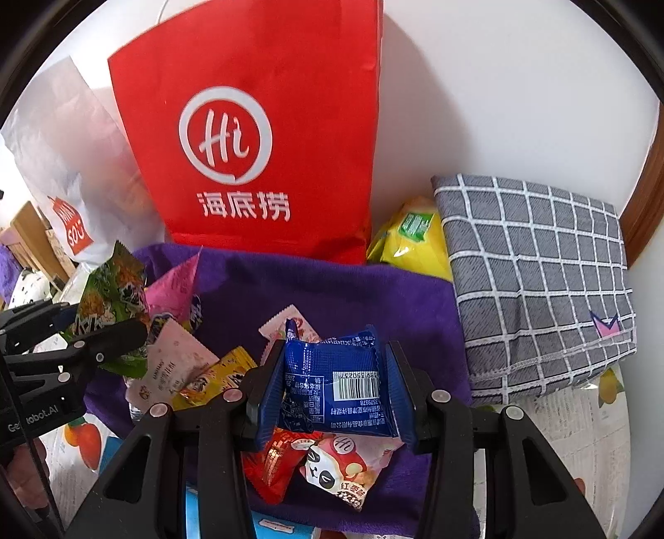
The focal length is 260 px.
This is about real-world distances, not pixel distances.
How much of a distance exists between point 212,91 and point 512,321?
299 millimetres

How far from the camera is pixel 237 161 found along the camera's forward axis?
6.76 inches

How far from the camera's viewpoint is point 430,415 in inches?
2.72

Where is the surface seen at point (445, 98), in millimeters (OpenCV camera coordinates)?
(113, -191, 197)

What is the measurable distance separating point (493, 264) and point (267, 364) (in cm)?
21.0

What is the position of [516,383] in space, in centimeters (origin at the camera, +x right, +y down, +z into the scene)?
(14.5, 8.3, 15.8)

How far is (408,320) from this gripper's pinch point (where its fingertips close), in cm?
10.3

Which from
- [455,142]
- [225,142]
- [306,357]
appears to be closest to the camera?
[306,357]

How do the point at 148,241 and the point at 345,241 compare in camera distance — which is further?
the point at 148,241

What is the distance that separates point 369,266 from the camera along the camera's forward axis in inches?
9.20

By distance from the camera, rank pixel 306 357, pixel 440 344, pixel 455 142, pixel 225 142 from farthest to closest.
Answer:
pixel 455 142 → pixel 440 344 → pixel 225 142 → pixel 306 357

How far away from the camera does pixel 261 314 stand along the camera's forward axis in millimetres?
231

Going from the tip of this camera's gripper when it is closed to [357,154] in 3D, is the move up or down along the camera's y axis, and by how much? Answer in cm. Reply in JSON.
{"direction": "up", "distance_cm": 12.5}

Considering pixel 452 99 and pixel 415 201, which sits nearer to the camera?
pixel 452 99

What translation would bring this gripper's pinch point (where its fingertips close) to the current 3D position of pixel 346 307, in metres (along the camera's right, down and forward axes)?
(0.007, -0.014, 0.101)

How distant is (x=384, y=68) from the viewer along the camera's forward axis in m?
0.184

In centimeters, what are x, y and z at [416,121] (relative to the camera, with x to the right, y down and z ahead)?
(8.4, -17.1, 22.4)

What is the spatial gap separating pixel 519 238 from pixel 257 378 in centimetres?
27.2

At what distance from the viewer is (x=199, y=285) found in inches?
9.82

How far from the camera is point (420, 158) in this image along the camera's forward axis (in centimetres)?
25.5

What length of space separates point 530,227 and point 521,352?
0.476 feet

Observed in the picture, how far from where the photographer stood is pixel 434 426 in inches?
2.55

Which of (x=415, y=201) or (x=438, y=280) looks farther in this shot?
(x=415, y=201)

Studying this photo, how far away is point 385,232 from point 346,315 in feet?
0.302

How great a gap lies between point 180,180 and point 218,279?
0.366ft

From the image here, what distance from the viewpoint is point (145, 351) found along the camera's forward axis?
127 mm

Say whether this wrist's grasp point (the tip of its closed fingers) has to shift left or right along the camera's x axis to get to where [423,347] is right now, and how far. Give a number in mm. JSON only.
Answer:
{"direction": "right", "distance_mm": 69}
